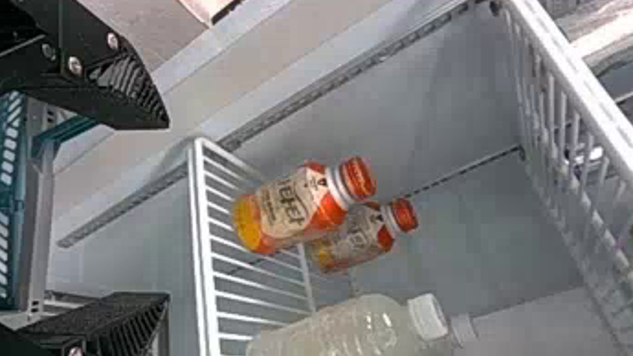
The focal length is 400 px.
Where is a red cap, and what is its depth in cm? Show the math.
Location: (355, 167)
Edge pixels: (350, 158), (366, 198)
Apparent size = √((366 − 350)² + (198 − 158)²) = 43 px
Actual size ≈ 3.7 cm
Depth = focal length × actual size / apparent size = 400 × 3.7 / 43 = 34.4 cm
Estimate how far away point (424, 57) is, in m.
0.373
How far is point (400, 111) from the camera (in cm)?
43.5
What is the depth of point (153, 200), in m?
0.493
